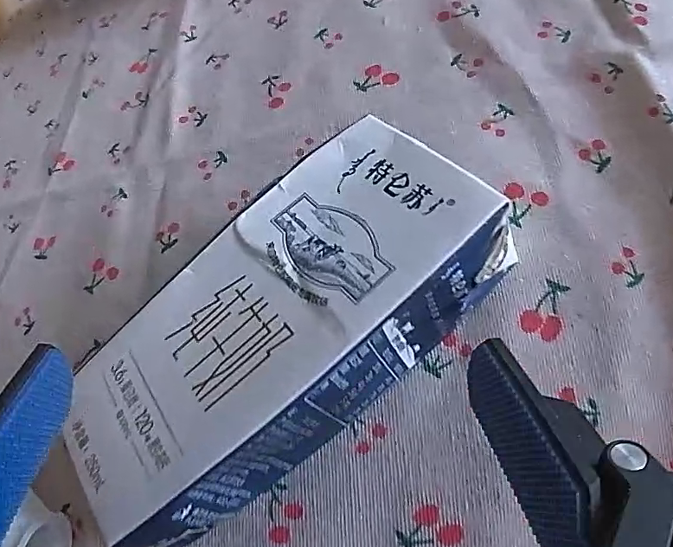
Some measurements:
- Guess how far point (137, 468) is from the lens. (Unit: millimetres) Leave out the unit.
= 119
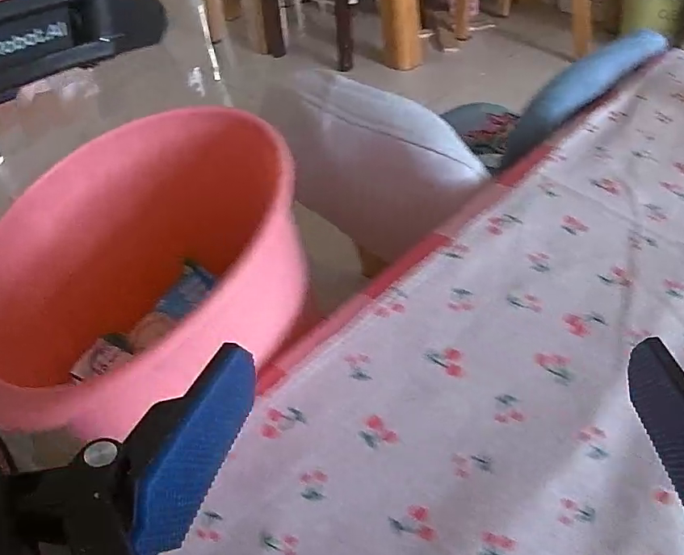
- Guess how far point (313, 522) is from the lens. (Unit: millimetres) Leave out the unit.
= 177
